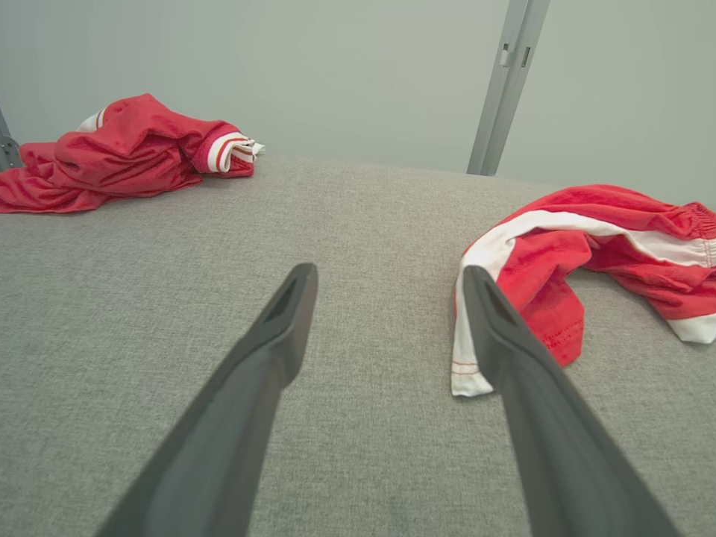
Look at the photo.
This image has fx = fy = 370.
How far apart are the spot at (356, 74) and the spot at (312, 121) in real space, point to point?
Estimated: 0.125 meters.
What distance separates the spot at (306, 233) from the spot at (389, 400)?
Around 0.158 meters.
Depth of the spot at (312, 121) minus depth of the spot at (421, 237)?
Around 0.415 meters deeper.
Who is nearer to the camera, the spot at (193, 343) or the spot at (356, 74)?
The spot at (193, 343) is nearer.
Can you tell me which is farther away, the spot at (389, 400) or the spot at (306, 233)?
Probably the spot at (306, 233).
